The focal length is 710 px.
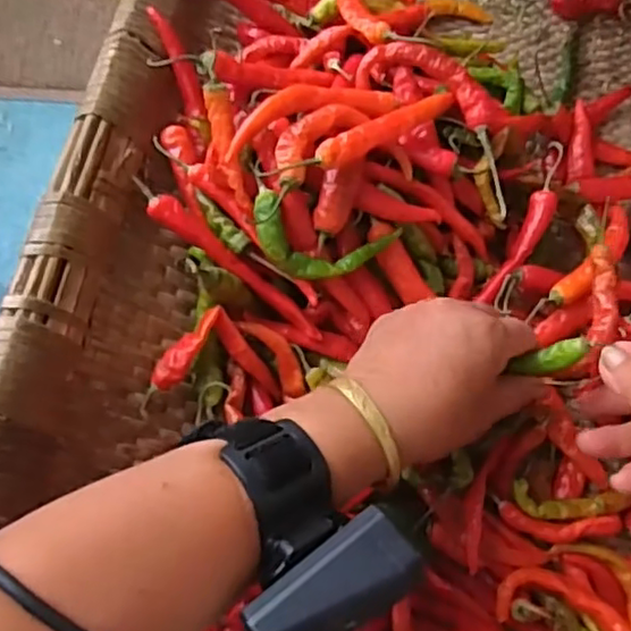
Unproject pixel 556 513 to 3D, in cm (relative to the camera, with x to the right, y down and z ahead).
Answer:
(13.1, 10.8, 37.7)

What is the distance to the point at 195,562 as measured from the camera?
260 millimetres

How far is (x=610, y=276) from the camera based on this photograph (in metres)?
0.387

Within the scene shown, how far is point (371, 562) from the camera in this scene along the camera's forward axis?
0.271m

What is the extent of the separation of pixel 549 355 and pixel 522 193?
11.3 cm

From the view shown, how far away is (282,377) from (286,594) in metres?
0.155

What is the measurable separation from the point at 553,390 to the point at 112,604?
0.268m

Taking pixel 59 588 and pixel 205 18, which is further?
pixel 205 18

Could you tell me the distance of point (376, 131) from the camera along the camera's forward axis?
0.375 meters

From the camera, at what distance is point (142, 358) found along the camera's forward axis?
1.278 feet

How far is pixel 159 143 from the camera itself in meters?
0.418

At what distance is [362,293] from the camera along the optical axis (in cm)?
39.3

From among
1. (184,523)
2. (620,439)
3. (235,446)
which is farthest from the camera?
(620,439)

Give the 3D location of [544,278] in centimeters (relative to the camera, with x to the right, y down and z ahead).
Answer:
(13.2, -2.1, 40.4)

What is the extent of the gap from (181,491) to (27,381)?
0.348ft

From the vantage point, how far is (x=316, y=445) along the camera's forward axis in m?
0.293

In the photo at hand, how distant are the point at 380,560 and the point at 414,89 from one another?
27.2cm

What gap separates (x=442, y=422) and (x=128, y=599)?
15.0 centimetres

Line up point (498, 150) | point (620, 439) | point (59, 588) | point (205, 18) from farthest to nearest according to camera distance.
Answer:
point (205, 18)
point (498, 150)
point (620, 439)
point (59, 588)

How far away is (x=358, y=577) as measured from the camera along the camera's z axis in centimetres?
26.8

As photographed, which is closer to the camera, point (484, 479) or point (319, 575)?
point (319, 575)

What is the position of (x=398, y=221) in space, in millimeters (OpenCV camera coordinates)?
(47, -53, 399)

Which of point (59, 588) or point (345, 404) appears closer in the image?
point (59, 588)
